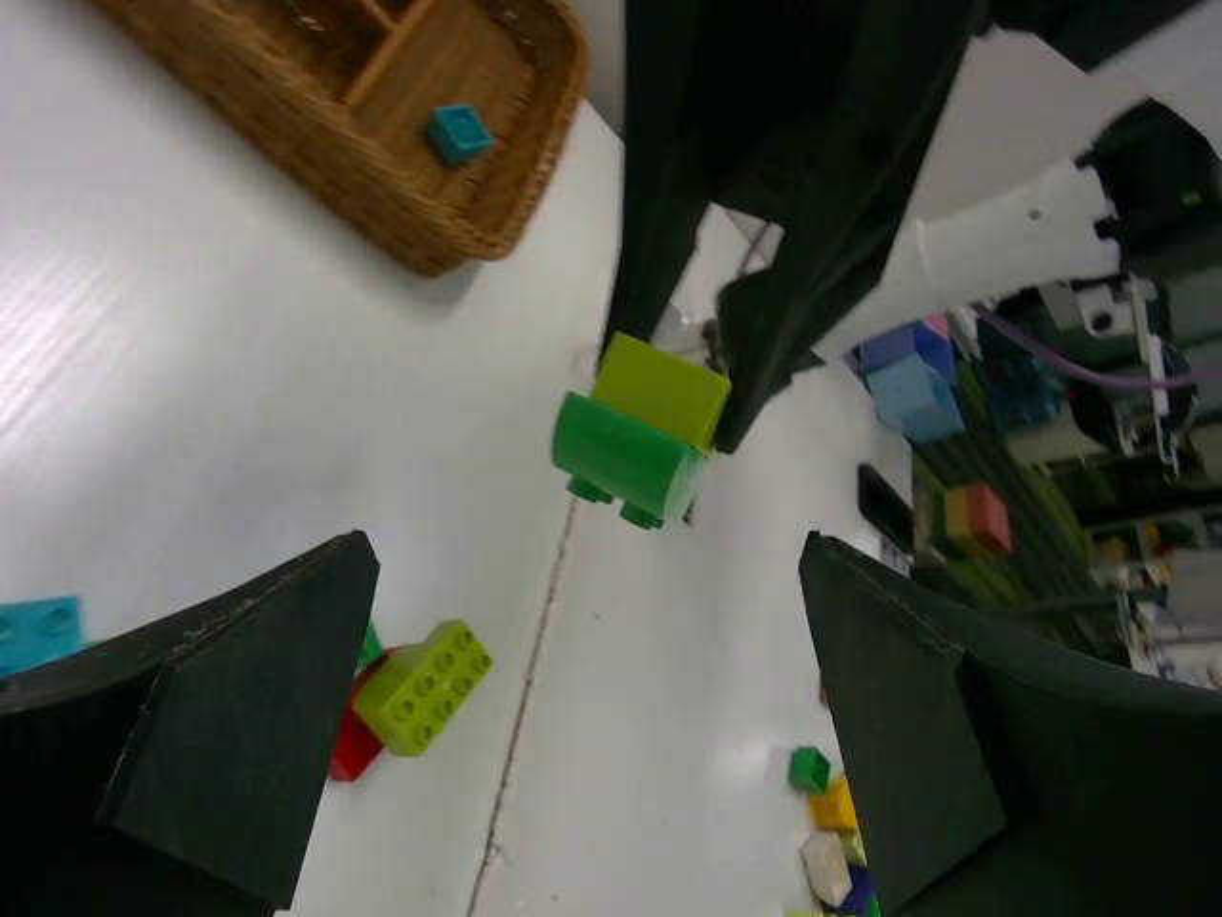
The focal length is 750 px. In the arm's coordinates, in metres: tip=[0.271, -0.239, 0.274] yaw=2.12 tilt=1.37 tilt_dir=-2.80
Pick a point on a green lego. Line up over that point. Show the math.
Green lego: at (426, 679)
Spot straight below the gripper: (156, 680)
Error right in the image ≈ 0.104 m
Error up in the image ≈ 0.005 m
Image right, in the arm's axes = (cos(yaw), sin(yaw)) = (cos(2.12), sin(2.12)) = (-0.522, 0.853)
Image up, in the arm's axes = (-sin(yaw), cos(yaw)) = (-0.853, -0.522)
Move = error right × image right + error up × image up = 0.104 × (-0.522, 0.853) + 0.005 × (-0.853, -0.522) = (-0.059, 0.086) m
Target = tip + move = (0.271, -0.239) + (-0.059, 0.086) = (0.212, -0.153) m
Length of the move = √((-0.059)² + 0.086²) = 0.104 m
Lined up already (within 0.02 m)? 0.104 ≥ 0.02, so no
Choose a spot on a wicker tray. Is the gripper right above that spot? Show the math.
Wicker tray: at (270, 65)
Spot straight below the gripper: (156, 680)
Error right in the image ≈ -0.031 m (measured in the arm's xy plane; from this camera angle, the point appears right of the landing spot)
Error up in the image ≈ 0.292 m
Image right, in the arm's axes = (cos(yaw), sin(yaw)) = (cos(2.12), sin(2.12)) = (-0.522, 0.853)
Image up, in the arm's axes = (-sin(yaw), cos(yaw)) = (-0.853, -0.522)
Move = error right × image right + error up × image up = -0.031 × (-0.522, 0.853) + 0.292 × (-0.853, -0.522) = (-0.233, -0.179) m
Target = tip + move = (0.271, -0.239) + (-0.233, -0.179) = (0.038, -0.418) m
Length of the move = √((-0.233)² + (-0.179)²) = 0.294 m
Lined up (within 0.02 m)? 0.294 ≥ 0.02, so no
